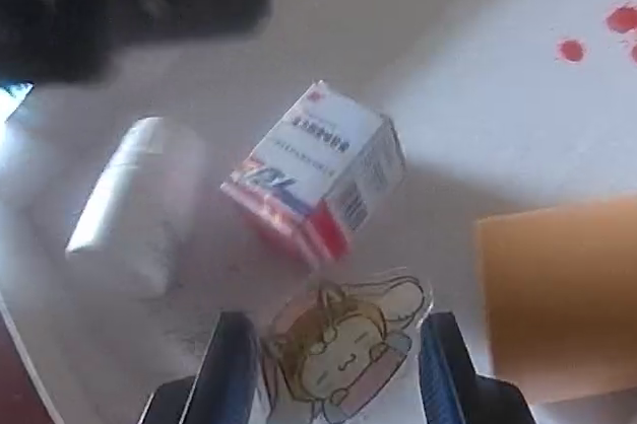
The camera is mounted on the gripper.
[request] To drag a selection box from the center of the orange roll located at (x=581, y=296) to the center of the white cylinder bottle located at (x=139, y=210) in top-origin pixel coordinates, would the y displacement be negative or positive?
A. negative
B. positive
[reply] A.
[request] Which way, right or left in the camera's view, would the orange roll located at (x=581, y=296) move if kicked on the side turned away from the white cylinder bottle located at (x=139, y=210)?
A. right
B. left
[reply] B.
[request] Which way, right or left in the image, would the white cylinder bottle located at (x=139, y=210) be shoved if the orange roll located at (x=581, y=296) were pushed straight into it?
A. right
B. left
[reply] B.
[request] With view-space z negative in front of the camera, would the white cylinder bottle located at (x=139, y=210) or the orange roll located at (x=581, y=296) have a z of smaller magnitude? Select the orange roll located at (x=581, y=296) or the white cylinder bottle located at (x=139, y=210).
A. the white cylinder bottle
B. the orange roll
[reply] B.
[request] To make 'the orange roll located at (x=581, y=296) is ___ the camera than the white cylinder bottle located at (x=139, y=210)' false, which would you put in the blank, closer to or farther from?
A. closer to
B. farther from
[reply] B.
